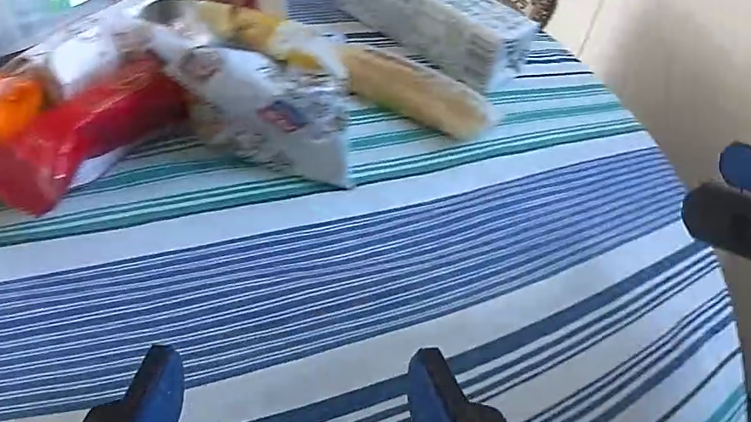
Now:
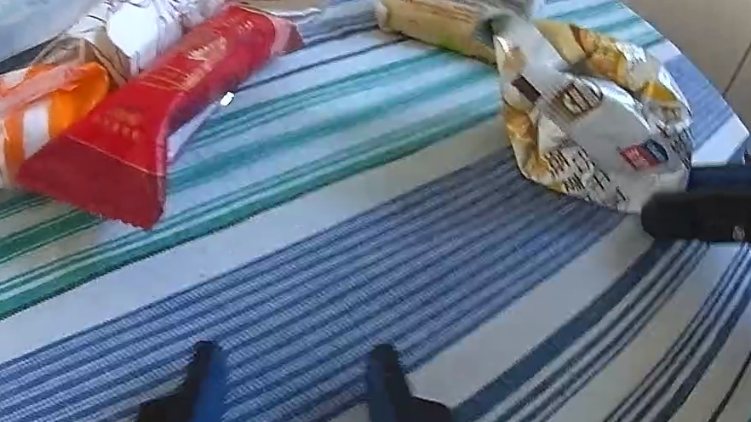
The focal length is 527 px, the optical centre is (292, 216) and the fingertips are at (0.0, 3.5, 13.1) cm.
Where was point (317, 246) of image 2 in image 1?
[179, 260]
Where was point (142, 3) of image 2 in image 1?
[90, 38]
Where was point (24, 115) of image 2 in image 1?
out of view
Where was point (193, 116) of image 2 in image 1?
[106, 139]
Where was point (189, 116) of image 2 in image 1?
[100, 139]
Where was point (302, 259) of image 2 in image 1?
[163, 268]
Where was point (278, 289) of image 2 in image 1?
[137, 286]
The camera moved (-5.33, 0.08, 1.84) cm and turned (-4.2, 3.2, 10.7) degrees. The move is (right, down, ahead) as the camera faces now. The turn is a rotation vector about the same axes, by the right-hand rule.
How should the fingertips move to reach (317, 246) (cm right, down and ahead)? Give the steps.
Match in image 1: (179, 260)
Lens distortion: small
Corrected for the turn = (179, 260) rotated by (4.2, -3.2, -10.7) degrees = (155, 245)
Shift in x = 155 - 317 = -162 px
Pixels from centre = 155 - 292 = -137 px
Depth = (focal length * move right - pixels from centre * move ahead) / shift = (527 * (-5.33) - (-137) * 1.84) / (-162) = (-2808.91 - (-252.08)) / (-162) = -2556.83 / (-162) = 15.8 cm
Right of the camera = (x - centre x) * depth / focal length = (317 - 292) * 15.8 / 527 = 0.7 cm
Down from the camera = (y - centre y) * depth / focal length = (246 - 216) * 15.8 / 527 = 0.9 cm
Offset = (right, down, depth) - fingertips = (0.7, 0.9, 15.8) - (0.0, 3.5, 13.1) = (0.7, -2.6, 2.7) cm
Is that point where the fingertips would close? no
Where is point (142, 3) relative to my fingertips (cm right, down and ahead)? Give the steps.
Match in image 1: (90, 38)
Lens distortion: too large to triangulate
Depth ≈ 17.1 cm
Right of the camera ≈ -5.3 cm
Down from the camera ≈ -7.6 cm
Offset = (right, down, depth) - fingertips = (-5.3, -7.6, 17.1) - (0.0, 3.5, 13.1) = (-5.3, -11.1, 4.0) cm
Is that point where the fingertips would close? no
